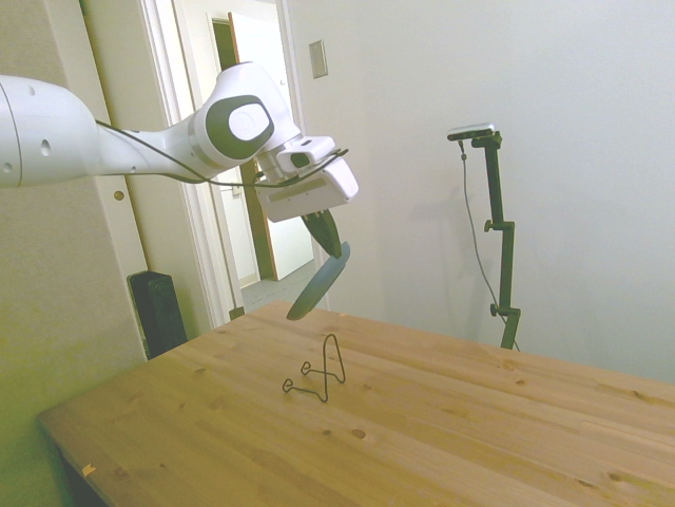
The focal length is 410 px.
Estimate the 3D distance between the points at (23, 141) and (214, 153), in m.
0.222
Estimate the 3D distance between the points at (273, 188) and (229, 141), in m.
0.169
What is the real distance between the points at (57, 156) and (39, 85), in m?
0.074
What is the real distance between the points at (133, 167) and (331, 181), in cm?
28.8
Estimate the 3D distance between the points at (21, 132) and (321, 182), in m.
0.388
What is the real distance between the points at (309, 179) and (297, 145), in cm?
5.7
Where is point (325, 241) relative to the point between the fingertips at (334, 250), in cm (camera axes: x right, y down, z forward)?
-1.7, -1.7, -1.4
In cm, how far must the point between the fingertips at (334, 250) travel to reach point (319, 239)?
3.8
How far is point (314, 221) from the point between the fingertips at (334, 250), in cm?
7.2
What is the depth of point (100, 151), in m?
0.470
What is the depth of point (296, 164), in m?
0.651
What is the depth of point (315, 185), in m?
0.677
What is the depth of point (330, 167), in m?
0.646
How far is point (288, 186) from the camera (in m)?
0.714
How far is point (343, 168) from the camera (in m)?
0.664
